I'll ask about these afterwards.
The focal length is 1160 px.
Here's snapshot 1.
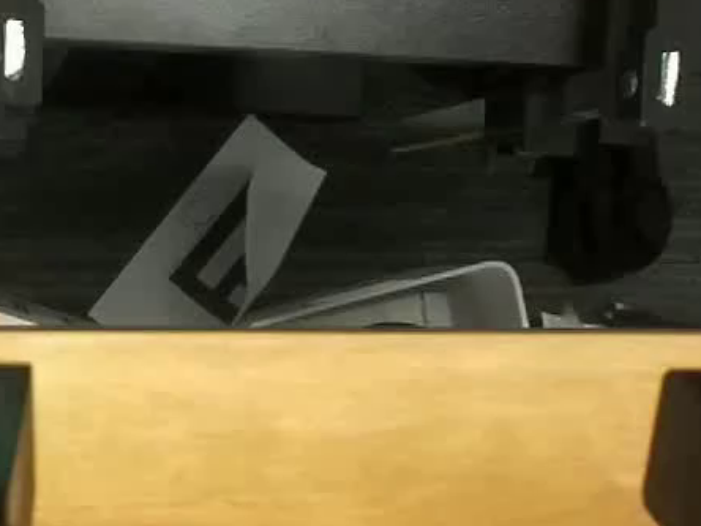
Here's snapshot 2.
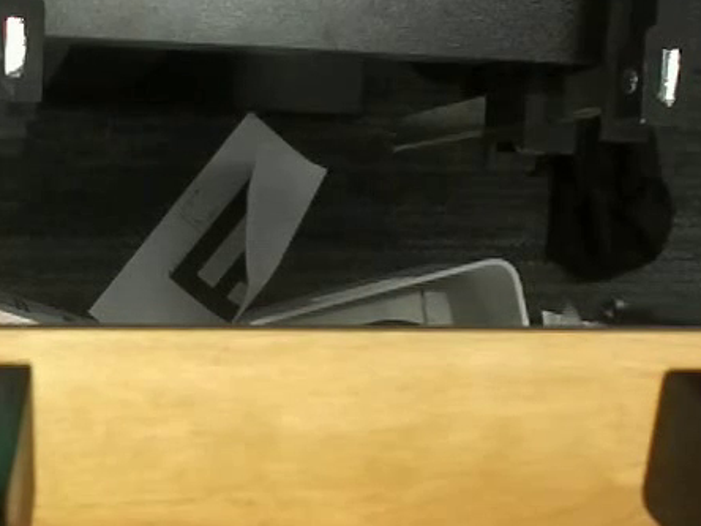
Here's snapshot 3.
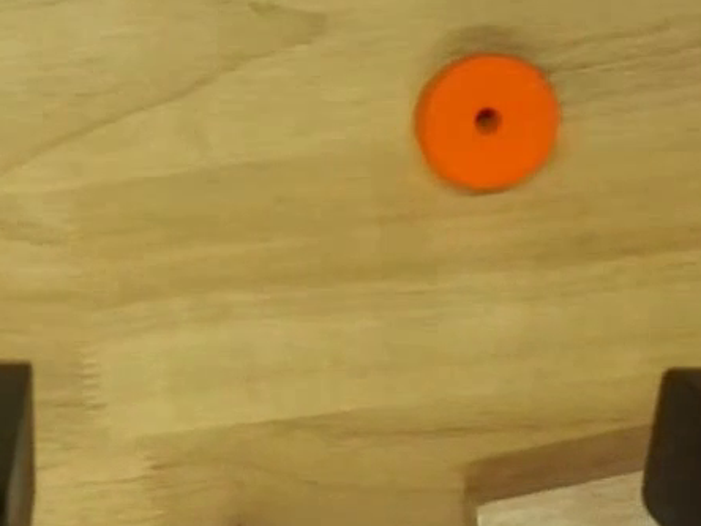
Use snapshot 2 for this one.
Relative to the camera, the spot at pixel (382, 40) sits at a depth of fifty-two centimetres.
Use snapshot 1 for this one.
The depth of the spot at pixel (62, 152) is one hundred twenty-four centimetres.
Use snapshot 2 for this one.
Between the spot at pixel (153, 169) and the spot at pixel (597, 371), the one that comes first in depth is the spot at pixel (597, 371).
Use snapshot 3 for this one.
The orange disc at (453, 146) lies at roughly thirty-four centimetres from the camera.
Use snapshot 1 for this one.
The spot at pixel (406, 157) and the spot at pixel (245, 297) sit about twenty-six centimetres from each other.
